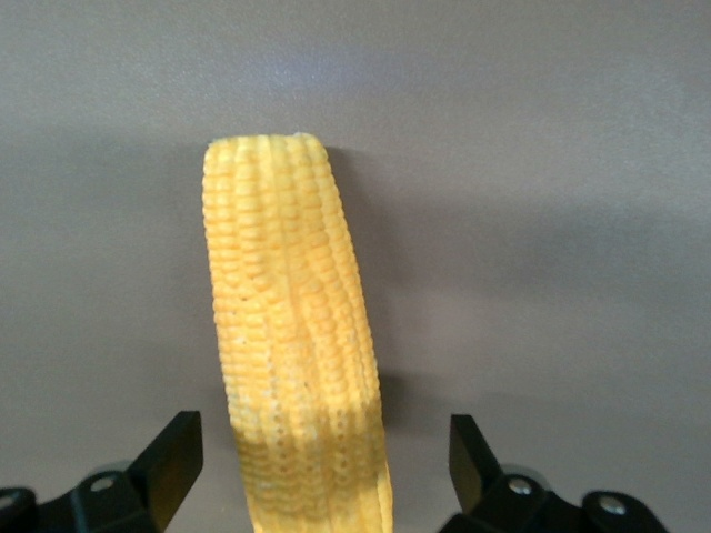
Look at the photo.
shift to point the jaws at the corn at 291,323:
left 8 millimeters / up 50 millimeters
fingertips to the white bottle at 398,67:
can't see any white bottle
